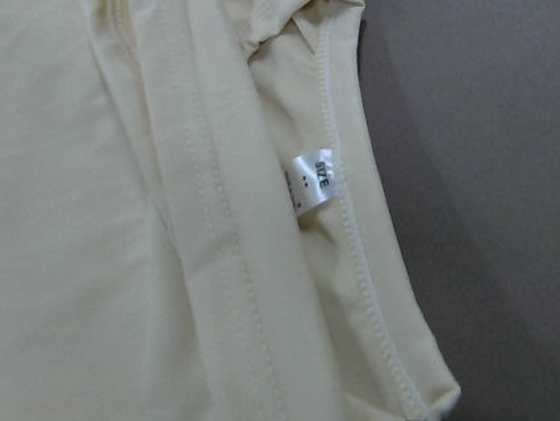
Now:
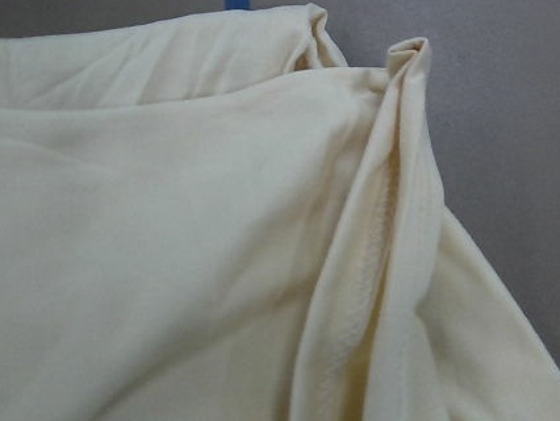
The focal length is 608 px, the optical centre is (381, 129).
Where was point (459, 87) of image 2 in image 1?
out of view
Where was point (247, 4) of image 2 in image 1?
out of view
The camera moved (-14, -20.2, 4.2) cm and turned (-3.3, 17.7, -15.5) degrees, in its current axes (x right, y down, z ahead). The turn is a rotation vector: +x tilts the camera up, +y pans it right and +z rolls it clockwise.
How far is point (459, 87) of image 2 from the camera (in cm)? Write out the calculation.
In image 1: out of view, so can't triangulate
Depth ≈ 25.2 cm
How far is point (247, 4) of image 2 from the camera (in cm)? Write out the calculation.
In image 1: out of view, so can't triangulate
Depth ≈ 25.1 cm
